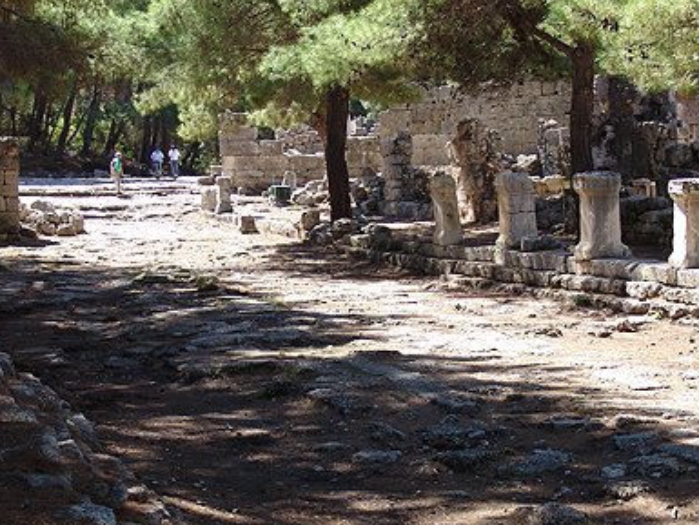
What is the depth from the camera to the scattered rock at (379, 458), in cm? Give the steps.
Edge pixels: (352, 457), (399, 457)
Physical size across the line of sight ≈ 28.0 cm
Size in the image = 399 − 352 = 47 px
Focal length ≈ 1270 px
Distance from the camera = focal length × physical size ÷ size in the image = 1270 × 28.0 ÷ 47 = 756.6 cm
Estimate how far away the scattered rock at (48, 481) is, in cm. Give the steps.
Edge pixels: (24, 480), (71, 483)
Physical size across the line of sight ≈ 20.7 cm
Size in the image = √((71 − 24)² + (483 − 480)²) = 47 px
Distance from the camera = focal length × physical size ÷ size in the image = 1270 × 20.7 ÷ 47 = 559.3 cm
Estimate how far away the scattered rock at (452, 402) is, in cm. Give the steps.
Edge pixels: (427, 399), (477, 408)
Physical size across the line of sight ≈ 35.8 cm
Size in the image = √((477 − 427)² + (408 − 399)²) = 51 px
Distance from the camera = focal length × physical size ÷ size in the image = 1270 × 35.8 ÷ 51 = 891.5 cm
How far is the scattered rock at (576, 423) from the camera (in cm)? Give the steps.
Edge pixels: (543, 423), (603, 423)
Physical size across the line of sight ≈ 38.3 cm
Size in the image = 603 − 543 = 60 px
Distance from the camera = focal length × physical size ÷ size in the image = 1270 × 38.3 ÷ 60 = 810.7 cm
